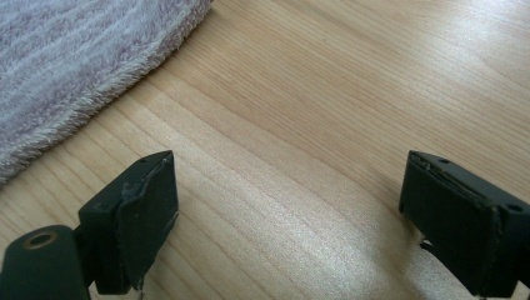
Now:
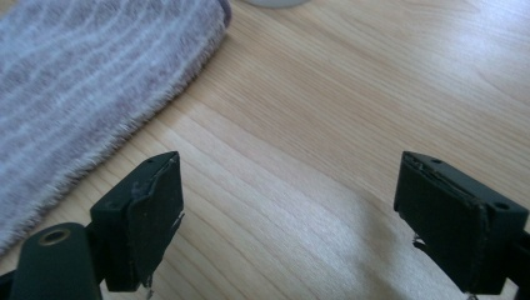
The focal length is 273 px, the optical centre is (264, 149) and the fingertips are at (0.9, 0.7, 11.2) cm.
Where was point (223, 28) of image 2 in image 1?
out of view
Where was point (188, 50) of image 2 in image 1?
[167, 18]
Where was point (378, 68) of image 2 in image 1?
[376, 49]
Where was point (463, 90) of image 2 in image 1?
[466, 75]
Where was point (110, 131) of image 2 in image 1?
[70, 104]
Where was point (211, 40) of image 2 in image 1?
[195, 10]
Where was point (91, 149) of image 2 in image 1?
[46, 124]
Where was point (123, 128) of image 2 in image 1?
[86, 101]
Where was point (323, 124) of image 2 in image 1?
[317, 106]
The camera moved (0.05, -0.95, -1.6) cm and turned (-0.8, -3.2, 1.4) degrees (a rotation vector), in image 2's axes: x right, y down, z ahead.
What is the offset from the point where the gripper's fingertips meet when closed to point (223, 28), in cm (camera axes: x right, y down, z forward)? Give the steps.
In image 1: out of view, so can't triangulate
Depth ~ 16.1 cm
Right of the camera = (x - centre x) * depth / focal length = (223 - 264) * 16.1 / 273 = -2.4 cm
Down from the camera = (y - centre y) * depth / focal length = (28 - 149) * 16.1 / 273 = -7.1 cm
Offset = (right, down, depth) - fingertips = (-2.4, -7.1, 16.1) - (0.9, 0.7, 11.2) = (-3.3, -7.8, 4.9) cm
Between the fingers? no
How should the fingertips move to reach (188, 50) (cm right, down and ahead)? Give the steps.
In image 1: (167, 18)
Lens distortion: small
Corrected for the turn = (167, 18) rotated by (0.8, 3.2, -1.4) degrees = (180, 18)
Shift in y = 18 - 50 = -32 px
Pixels from centre = 18 - 149 = -131 px
Depth = (focal length * move down - pixels from centre * move ahead) / shift = (273 * (-0.95) - (-131) * (-1.6)) / (-32) = (-259.35 - 209.6) / (-32) = -468.95 / (-32) = 14.7 cm
Right of the camera = (x - centre x) * depth / focal length = (188 - 264) * 14.7 / 273 = -4.1 cm
Down from the camera = (y - centre y) * depth / focal length = (50 - 149) * 14.7 / 273 = -5.3 cm
Offset = (right, down, depth) - fingertips = (-4.1, -5.3, 14.7) - (0.9, 0.7, 11.2) = (-5.0, -6.0, 3.5) cm
Between the fingers? no
